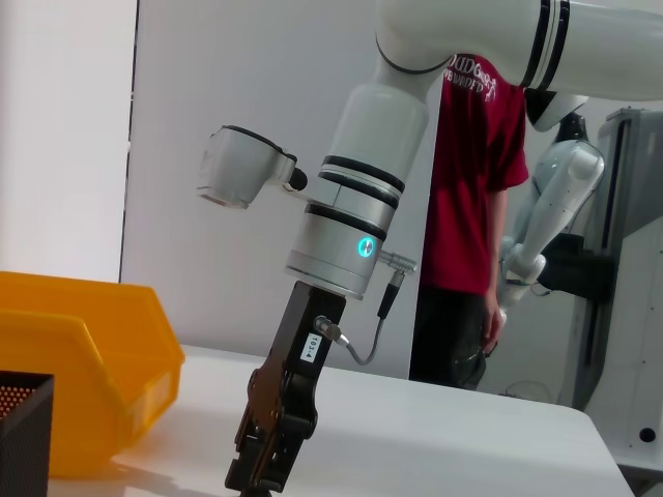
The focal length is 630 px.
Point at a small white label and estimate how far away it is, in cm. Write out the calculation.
Pixel: (309, 352)
Opposite edges: (306, 360), (315, 334)
Size in pixels = √((315 - 306)² + (360 - 334)²) = 28 px
Real size ≈ 1.7 cm
Distance from the camera = focal length × real size / size in pixels = 630 × 1.7 / 28 = 38.2 cm
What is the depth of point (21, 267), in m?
0.670
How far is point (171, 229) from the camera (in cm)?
85.6
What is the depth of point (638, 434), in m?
1.940
